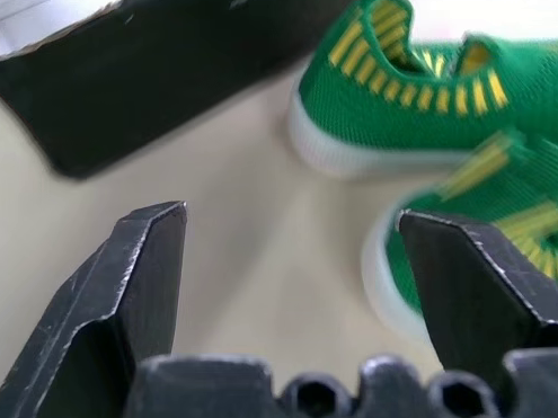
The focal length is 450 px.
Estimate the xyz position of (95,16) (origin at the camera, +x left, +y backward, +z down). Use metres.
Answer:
(0.061, -0.144, -0.065)

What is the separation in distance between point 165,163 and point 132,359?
154 mm

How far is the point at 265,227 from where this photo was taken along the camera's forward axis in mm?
186

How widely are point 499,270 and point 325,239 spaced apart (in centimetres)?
11.5

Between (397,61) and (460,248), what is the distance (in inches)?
4.51

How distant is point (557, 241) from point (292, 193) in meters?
0.099

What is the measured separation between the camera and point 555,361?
0.057m

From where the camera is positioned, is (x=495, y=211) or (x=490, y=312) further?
(x=495, y=211)

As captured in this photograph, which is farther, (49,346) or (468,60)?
(468,60)

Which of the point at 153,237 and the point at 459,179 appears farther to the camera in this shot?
the point at 459,179

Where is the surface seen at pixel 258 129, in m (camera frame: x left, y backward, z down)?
(0.010, -0.215, -0.039)

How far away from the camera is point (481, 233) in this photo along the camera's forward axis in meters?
0.079

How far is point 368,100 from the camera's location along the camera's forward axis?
6.81 inches

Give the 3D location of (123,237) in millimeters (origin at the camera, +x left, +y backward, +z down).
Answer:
(26, -75, 5)

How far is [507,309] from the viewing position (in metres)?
0.066

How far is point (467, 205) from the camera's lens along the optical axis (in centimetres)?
16.1

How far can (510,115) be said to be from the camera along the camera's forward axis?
16.1 cm

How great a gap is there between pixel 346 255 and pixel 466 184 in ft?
0.169

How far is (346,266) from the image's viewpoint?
176 mm

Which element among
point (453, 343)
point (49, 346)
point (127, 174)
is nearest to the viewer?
point (49, 346)

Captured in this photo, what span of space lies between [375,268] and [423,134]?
0.056 m

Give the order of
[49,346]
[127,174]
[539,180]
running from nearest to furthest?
1. [49,346]
2. [539,180]
3. [127,174]

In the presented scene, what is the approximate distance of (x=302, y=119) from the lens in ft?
0.639
